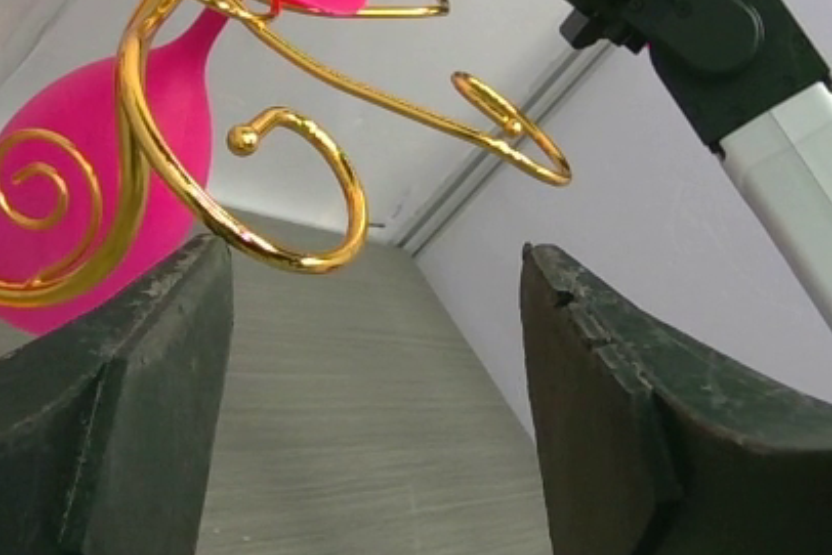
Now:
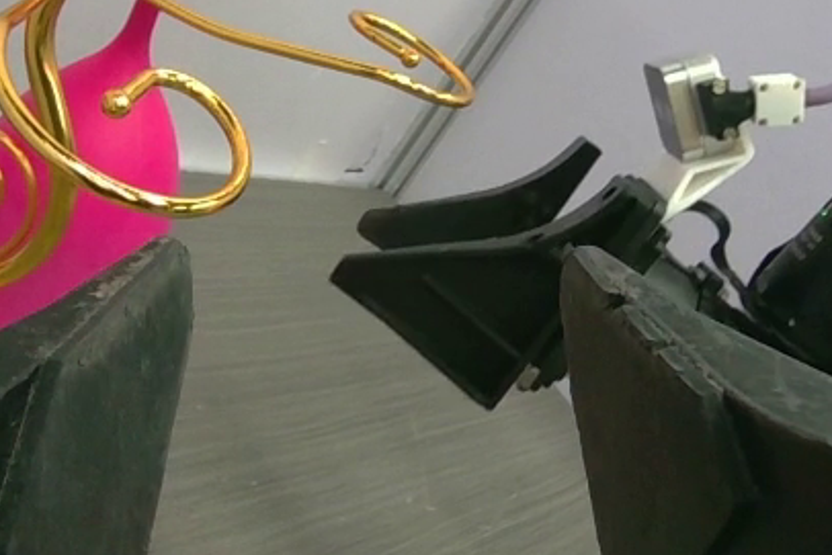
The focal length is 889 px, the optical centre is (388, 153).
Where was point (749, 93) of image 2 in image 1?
moved
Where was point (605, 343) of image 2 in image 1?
on the gripper
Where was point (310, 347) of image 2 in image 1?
[317, 401]
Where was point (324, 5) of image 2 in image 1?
[375, 56]
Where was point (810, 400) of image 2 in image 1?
on the gripper
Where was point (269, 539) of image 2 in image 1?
out of view
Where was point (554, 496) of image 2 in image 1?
out of view
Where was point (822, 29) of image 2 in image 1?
out of view
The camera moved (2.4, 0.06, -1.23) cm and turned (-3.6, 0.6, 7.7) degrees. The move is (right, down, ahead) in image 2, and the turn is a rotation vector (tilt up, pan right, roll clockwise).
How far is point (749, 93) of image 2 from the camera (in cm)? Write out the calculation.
Match in image 1: it moved, so can't triangulate
Depth ≈ 34.6 cm
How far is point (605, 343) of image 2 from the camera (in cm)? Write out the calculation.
Match in image 1: it moves with the camera, so can't triangulate
Depth ≈ 11.8 cm
